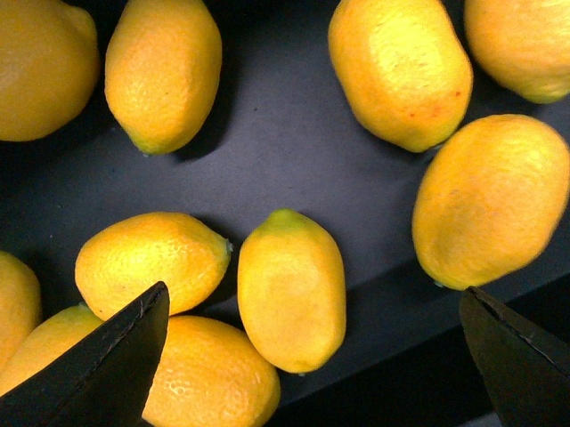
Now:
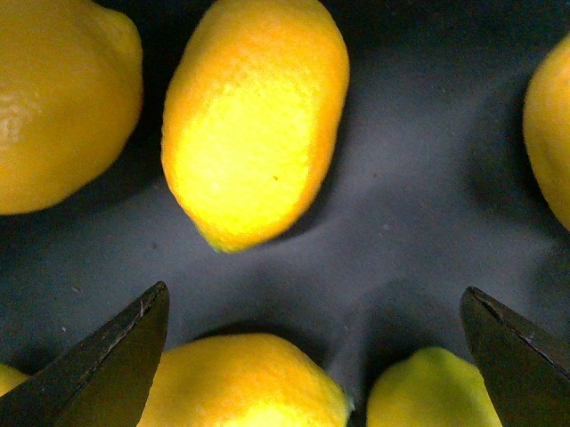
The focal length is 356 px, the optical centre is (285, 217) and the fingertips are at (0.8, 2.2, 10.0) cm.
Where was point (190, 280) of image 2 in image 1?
[137, 191]
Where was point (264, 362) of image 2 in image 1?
[171, 218]
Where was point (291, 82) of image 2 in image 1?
[171, 35]
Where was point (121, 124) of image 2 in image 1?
[83, 76]
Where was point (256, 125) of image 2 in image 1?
[152, 61]
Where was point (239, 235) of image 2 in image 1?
[151, 133]
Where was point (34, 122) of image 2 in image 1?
[26, 67]
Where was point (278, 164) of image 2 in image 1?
[167, 84]
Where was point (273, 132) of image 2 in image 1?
[162, 65]
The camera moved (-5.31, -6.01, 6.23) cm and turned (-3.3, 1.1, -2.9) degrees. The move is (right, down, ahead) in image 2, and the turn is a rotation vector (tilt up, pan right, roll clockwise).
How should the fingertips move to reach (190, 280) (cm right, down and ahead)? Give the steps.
In image 1: (137, 191)
Lens distortion: small
Without the rotation = (137, 191) rotated by (3.3, -1.1, 2.9) degrees = (130, 162)
Shift in y = 162 - 280 = -118 px
Pixels from centre = 162 - 217 = -55 px
Depth = (focal length × move down - pixels from centre × move ahead) / shift = (356 × (-6.01) - (-55) × 6.23) / (-118) = (-2139.56 - (-342.65)) / (-118) = -1796.91 / (-118) = 15.2 cm
Right of the camera = (x - centre x) × depth / focal length = (190 - 285) × 15.2 / 356 = -4.1 cm
Down from the camera = (y - centre y) × depth / focal length = (280 - 217) × 15.2 / 356 = 2.7 cm
Offset = (right, down, depth) - fingertips = (-4.1, 2.7, 15.2) - (0.8, 2.2, 10.0) = (-4.9, 0.5, 5.2) cm
Would closing now pinch that exact spot? no
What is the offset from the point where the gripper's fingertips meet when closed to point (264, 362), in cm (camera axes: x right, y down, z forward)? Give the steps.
In image 1: (171, 218)
Lens distortion: small
Without the rotation = (171, 218) rotated by (3.3, -1.1, 2.9) degrees = (164, 191)
Shift in y = 191 - 362 = -171 px
Pixels from centre = 191 - 217 = -26 px
Depth = (focal length × move down - pixels from centre × move ahead) / shift = (356 × (-6.01) - (-26) × 6.23) / (-171) = (-2139.56 - (-161.98)) / (-171) = -1977.58 / (-171) = 11.6 cm
Right of the camera = (x - centre x) × depth / focal length = (264 - 285) × 11.6 / 356 = -0.7 cm
Down from the camera = (y - centre y) × depth / focal length = (362 - 217) × 11.6 / 356 = 4.7 cm
Offset = (right, down, depth) - fingertips = (-0.7, 4.7, 11.6) - (0.8, 2.2, 10.0) = (-1.5, 2.5, 1.6) cm
Would closing now pinch that exact spot? no
